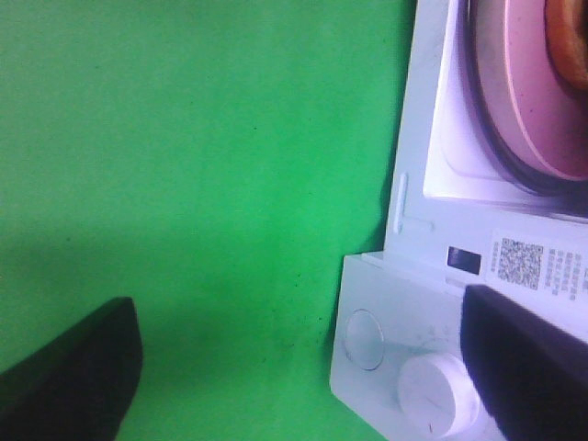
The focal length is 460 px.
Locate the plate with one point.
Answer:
[525, 102]

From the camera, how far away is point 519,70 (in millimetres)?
299

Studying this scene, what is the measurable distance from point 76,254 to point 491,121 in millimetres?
253

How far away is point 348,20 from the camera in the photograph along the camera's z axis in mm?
298

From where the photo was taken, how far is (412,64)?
0.993 feet

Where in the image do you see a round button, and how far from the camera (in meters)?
(363,338), 0.282 meters

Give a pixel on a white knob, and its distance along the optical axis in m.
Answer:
(440, 390), 0.213 m

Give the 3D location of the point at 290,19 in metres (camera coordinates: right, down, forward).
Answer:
(-0.002, -0.110, 0.277)

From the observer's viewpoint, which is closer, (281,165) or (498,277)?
(498,277)

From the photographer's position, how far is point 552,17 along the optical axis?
297 mm

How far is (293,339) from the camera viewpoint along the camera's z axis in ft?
1.037

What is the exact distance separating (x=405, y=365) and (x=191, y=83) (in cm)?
18.5

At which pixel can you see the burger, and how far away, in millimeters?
[570, 36], 289 millimeters

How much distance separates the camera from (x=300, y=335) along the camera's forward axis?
31.8cm

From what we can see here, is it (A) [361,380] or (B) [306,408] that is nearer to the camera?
(A) [361,380]

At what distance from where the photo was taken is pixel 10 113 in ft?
0.694

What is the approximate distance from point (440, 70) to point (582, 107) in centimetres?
13.4

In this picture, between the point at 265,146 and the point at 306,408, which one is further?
the point at 306,408

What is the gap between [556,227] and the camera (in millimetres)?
210

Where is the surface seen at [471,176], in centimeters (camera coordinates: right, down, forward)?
(11.8, -1.8, 30.8)

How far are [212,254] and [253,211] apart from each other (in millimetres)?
36
